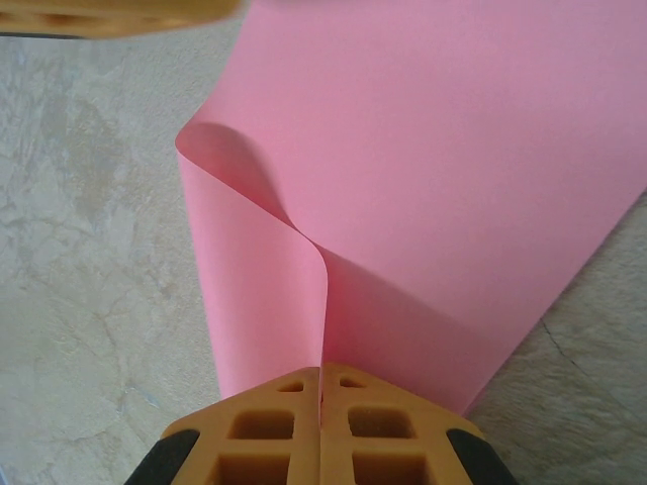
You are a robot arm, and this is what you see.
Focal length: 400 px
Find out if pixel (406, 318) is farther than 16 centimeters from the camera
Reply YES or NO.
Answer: NO.
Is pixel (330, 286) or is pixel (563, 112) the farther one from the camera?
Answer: I think pixel (330, 286).
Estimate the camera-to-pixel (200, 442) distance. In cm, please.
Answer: I'd say 6.0 centimeters.
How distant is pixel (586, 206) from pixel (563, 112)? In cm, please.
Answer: Straight line: 1.6 centimeters.
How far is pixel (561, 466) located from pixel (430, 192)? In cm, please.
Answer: 5.4 centimeters or so.
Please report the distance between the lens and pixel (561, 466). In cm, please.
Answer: Its depth is about 6.9 centimeters.
